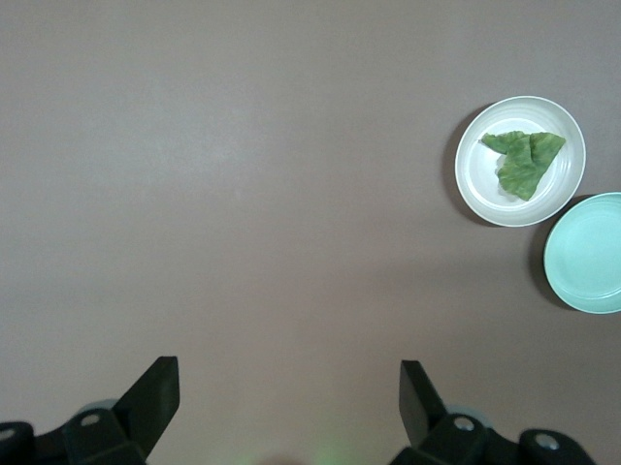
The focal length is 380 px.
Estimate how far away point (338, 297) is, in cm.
63.7
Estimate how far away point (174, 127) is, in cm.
59.7
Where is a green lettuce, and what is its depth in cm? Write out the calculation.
Position in the image: (531, 152)
Opposite edges: (485, 135), (545, 171)
Apparent size = sqrt((545 - 485)**2 + (171 - 135)**2) = 70 px
Real size ~ 10.8 cm
Distance from the camera = focal length * real size / apparent size = 380 * 10.8 / 70 = 58.6 cm
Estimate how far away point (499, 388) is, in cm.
65.7
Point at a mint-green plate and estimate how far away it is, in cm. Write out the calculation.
Position in the image: (583, 246)
Opposite edges: (582, 201), (582, 310)
Apparent size = 310 - 201 = 109 px
Real size ~ 17.9 cm
Distance from the camera = focal length * real size / apparent size = 380 * 17.9 / 109 = 62.4 cm
